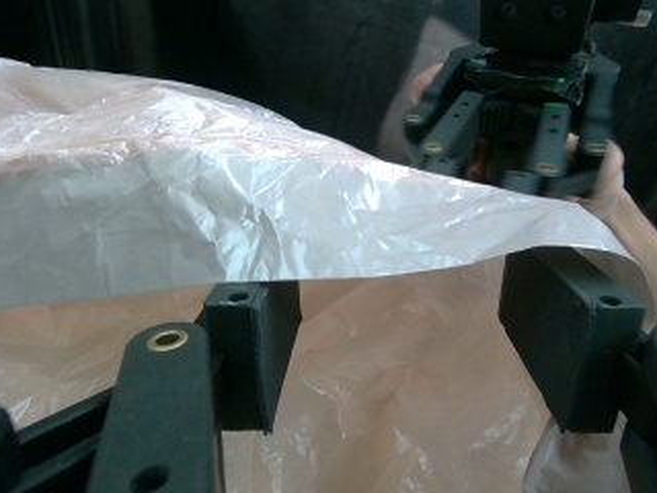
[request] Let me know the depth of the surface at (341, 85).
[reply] 127.4 centimeters
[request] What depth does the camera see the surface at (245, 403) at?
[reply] 8.1 centimeters
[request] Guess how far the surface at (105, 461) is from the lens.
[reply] 5.1 centimeters
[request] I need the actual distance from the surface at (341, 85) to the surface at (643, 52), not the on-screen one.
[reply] 75.5 centimeters
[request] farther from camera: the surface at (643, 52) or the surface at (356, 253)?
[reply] the surface at (643, 52)
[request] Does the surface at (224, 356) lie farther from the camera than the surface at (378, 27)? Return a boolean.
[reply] false
